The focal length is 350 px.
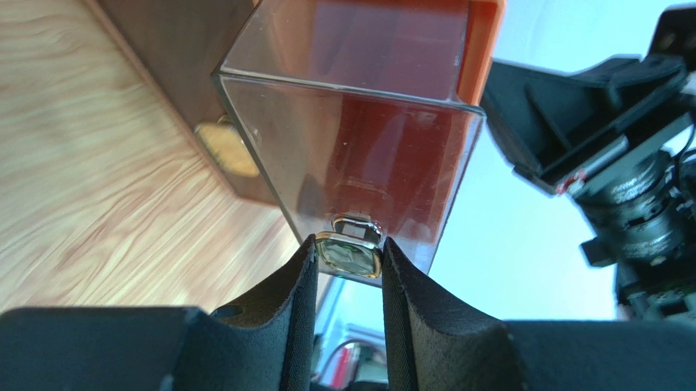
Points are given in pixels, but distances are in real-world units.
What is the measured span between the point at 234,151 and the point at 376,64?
10.7cm

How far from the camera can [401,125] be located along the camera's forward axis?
0.086 m

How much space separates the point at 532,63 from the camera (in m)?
0.474

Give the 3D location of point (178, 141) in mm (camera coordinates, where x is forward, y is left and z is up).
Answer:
(194, 97, 32)

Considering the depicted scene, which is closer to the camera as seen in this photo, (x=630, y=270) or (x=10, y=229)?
(x=10, y=229)

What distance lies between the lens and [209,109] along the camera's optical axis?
0.555ft

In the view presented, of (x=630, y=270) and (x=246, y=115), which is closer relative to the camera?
(x=246, y=115)

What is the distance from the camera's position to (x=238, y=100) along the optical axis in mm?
90

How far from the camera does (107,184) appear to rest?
156 millimetres

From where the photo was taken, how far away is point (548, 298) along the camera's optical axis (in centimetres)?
67.0

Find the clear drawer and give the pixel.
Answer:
(359, 122)

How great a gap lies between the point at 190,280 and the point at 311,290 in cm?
16.8

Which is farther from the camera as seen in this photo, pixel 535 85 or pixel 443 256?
pixel 443 256

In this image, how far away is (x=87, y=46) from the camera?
135 millimetres

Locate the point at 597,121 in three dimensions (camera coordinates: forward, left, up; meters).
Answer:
(0.214, -0.150, 0.048)

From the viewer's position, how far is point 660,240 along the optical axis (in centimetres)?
24.5

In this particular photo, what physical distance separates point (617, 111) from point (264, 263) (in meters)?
0.300

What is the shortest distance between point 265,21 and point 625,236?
28.0 cm
